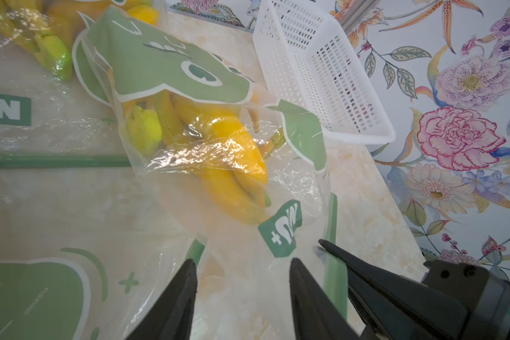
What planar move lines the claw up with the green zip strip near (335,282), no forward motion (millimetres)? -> right: 60 / down: 38
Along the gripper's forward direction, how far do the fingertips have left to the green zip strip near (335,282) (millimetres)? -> 18
